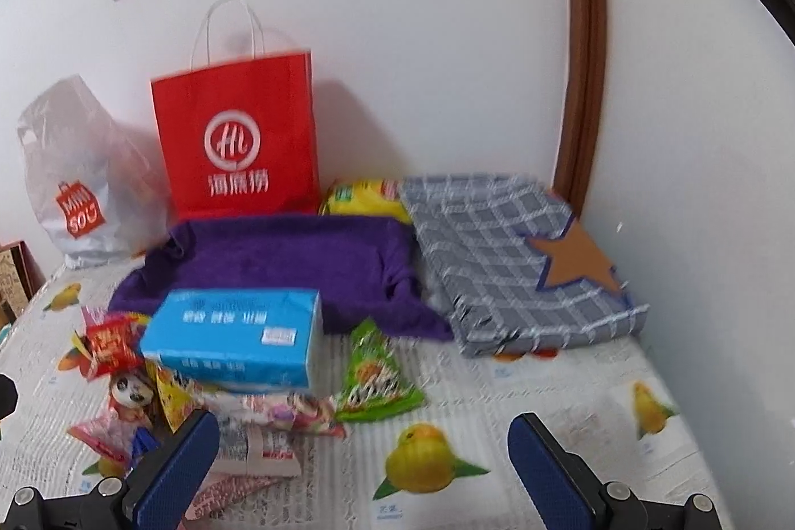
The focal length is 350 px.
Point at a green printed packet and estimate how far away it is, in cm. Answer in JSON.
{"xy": [376, 390], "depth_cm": 26.9}
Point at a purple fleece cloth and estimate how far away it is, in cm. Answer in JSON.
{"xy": [357, 262], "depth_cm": 44.7}
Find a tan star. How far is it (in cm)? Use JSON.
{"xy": [575, 259], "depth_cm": 40.4}
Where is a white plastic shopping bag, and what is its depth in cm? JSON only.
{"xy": [97, 198], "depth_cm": 39.9}
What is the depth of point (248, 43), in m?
0.421
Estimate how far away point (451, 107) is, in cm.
51.4
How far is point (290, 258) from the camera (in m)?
0.457
